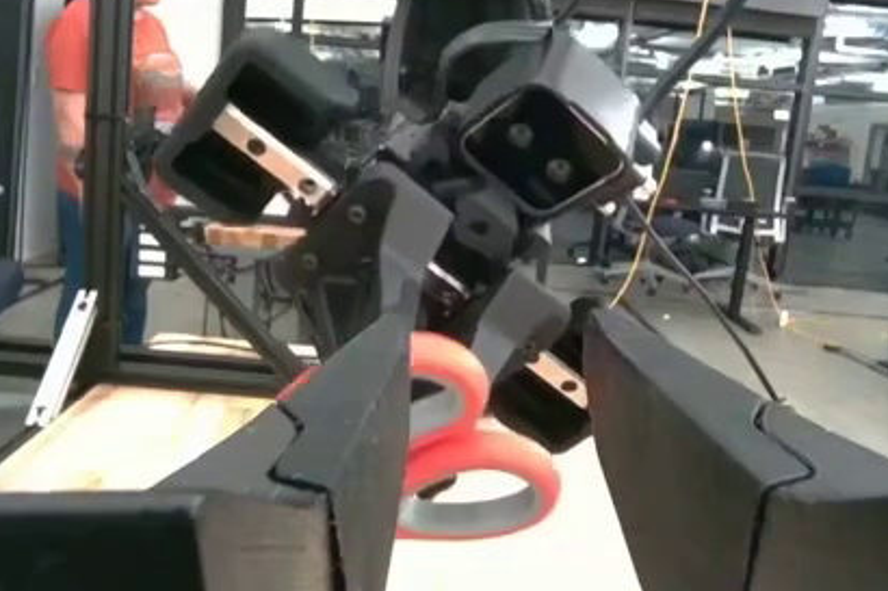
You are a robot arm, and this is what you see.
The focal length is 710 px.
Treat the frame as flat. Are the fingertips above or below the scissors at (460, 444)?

The fingertips appear above the scissors at (460, 444) in the frame.

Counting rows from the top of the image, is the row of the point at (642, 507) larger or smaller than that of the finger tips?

The row number is larger for the point at (642, 507).

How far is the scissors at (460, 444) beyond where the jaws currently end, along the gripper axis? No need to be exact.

Looking down the gripper's axis, the fingertips are behind the scissors at (460, 444) by 3 centimeters.

